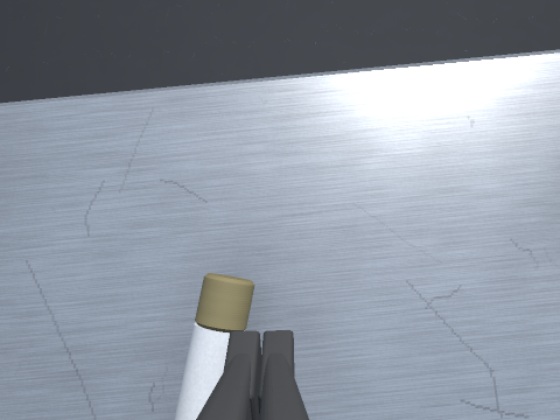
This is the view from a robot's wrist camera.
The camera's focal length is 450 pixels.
Would you say the spot at pixel (86, 65) sits under 76 cm away from the camera? Answer in JSON.
Answer: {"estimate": false}
Camera distance of the spot at pixel (64, 344) in centimetres? Answer in JSON.
Answer: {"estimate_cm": 13.9}
Range to the spot at pixel (197, 173) in centimetres? Answer in JSON.
Answer: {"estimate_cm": 14.2}
Depth estimate for the spot at pixel (503, 142), please. I need it in centimetres. Answer in JSON.
Answer: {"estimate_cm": 13.6}
Distance, the spot at pixel (64, 344) to the spot at pixel (494, 95) in centimetres? Answer in JSON.
Answer: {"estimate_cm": 15.2}
is the spot at pixel (494, 95) more distant from the lens than the spot at pixel (163, 34)
Answer in JSON.
Answer: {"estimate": false}
Depth estimate for the spot at pixel (240, 274), please. I need it in centimetres. Answer in JSON.
Answer: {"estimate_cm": 13.7}
